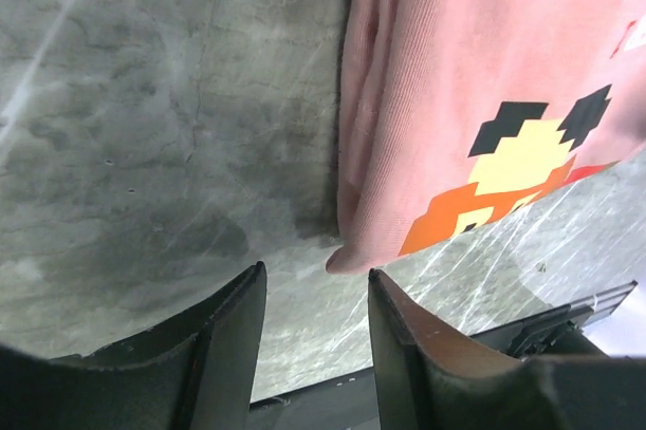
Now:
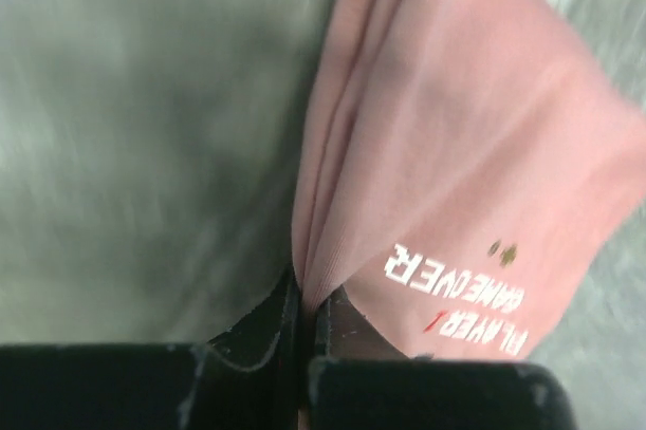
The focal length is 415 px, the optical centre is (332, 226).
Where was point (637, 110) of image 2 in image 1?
out of view
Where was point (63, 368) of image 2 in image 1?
on the gripper
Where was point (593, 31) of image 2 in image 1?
out of view
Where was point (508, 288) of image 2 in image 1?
out of view
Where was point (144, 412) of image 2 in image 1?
on the gripper
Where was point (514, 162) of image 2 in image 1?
out of view
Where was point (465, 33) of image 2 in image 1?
out of view
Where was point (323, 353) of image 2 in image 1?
on the gripper
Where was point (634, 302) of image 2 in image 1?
out of view
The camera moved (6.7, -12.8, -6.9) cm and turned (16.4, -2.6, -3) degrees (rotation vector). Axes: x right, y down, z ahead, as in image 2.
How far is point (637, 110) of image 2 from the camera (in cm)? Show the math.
In image 1: out of view, so can't triangulate
Estimated depth ≈ 23.6 cm
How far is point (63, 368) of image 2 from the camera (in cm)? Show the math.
In image 1: it moves with the camera, so can't triangulate
Estimated depth ≈ 3.3 cm
